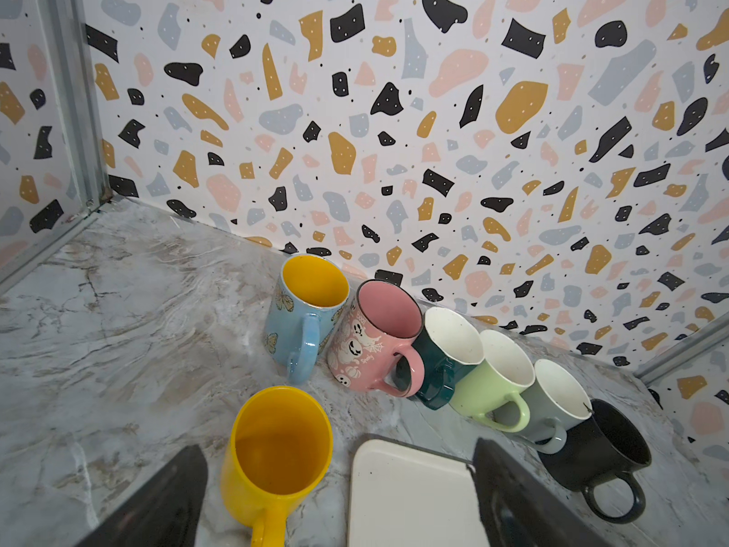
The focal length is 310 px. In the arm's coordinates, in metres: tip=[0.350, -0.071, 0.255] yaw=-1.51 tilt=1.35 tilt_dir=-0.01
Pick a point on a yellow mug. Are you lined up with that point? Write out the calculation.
Yellow mug: pixel (280, 445)
Going straight down, the gripper lands: below the picture
Error right in the picture ≈ 0.015 m
Error up in the picture ≈ 0.101 m
Picture right, in the arm's axes = (cos(yaw), sin(yaw)) = (cos(-1.51), sin(-1.51)) = (0.061, -0.998)
Picture up, in the arm's axes = (-sin(yaw), cos(yaw)) = (0.998, 0.061)
Move = error right * picture right + error up * picture up = 0.015 * (0.061, -0.998) + 0.101 * (0.998, 0.061) = (0.102, -0.009) m
Target = tip + move = (0.350, -0.071) + (0.102, -0.009) = (0.452, -0.080) m
Length of the move = sqrt(0.102^2 + (-0.009)^2) = 0.102 m
Lined up (within 0.02 m)? 0.102 >= 0.02, so no
